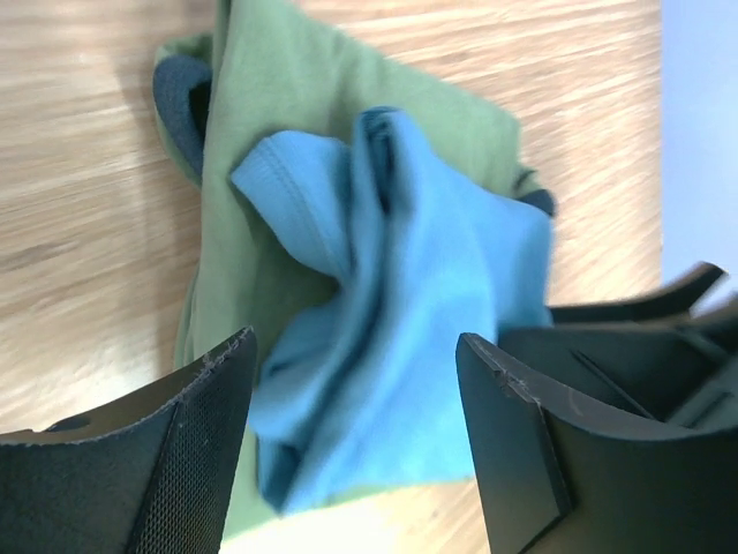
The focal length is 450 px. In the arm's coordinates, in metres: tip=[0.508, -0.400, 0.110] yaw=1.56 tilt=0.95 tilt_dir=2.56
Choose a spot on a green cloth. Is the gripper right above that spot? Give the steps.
Green cloth: at (288, 72)
Spot straight below the gripper: (307, 317)
Gap right in the image ≈ 0.000 m
Gap up in the image ≈ 0.095 m
Image right, in the arm's axes = (cos(yaw), sin(yaw)) = (cos(1.56), sin(1.56)) = (0.011, 1.000)
Image up, in the arm's axes = (-sin(yaw), cos(yaw)) = (-1.000, 0.011)
Move = gap right * image right + gap up * image up = 0.000 * (0.011, 1.000) + 0.095 * (-1.000, 0.011) = (-0.095, 0.001) m
Target = tip + move = (0.508, -0.400) + (-0.095, 0.001) = (0.413, -0.399) m
Distance to move = sqrt((-0.095)^2 + 0.001^2) = 0.095 m
Lined up (within 0.02 m)? 0.095 >= 0.02, so no
